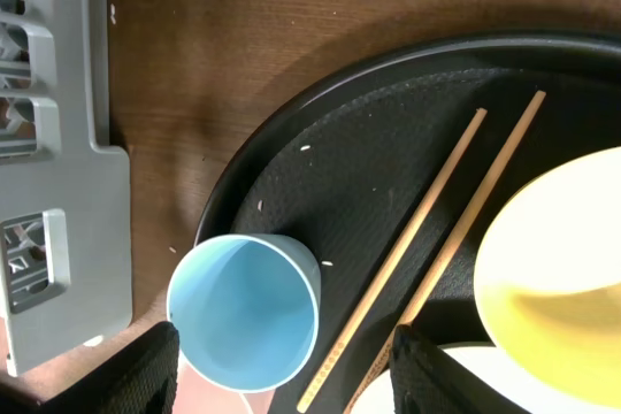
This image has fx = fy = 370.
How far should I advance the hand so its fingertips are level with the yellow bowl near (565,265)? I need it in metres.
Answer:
~0.095 metres
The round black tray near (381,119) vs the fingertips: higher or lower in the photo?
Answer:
Higher
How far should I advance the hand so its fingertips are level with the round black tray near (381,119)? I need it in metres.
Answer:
~0.147 metres
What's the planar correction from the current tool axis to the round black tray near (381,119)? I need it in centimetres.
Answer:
Right 5.7 centimetres / up 2.7 centimetres
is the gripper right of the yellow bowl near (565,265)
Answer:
Nope
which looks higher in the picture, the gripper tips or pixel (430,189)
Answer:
Pixel (430,189)
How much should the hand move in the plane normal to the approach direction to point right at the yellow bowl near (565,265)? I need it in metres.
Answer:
Right 0.150 metres / down 0.039 metres
